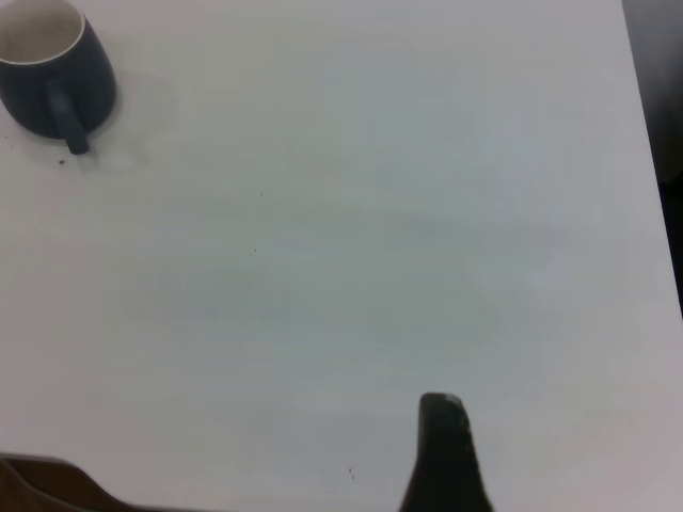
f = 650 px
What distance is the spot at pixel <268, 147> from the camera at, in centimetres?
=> Depth: 56.7 cm.
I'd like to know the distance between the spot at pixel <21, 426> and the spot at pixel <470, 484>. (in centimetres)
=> Roughly 43.5 cm in a straight line.
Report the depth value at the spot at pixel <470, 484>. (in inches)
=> 3.7 in or so.
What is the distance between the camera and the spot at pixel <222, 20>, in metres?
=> Maybe 0.636 m.
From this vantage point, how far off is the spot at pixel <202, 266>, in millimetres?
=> Estimated at 512 mm.
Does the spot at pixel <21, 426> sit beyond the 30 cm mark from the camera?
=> Yes.
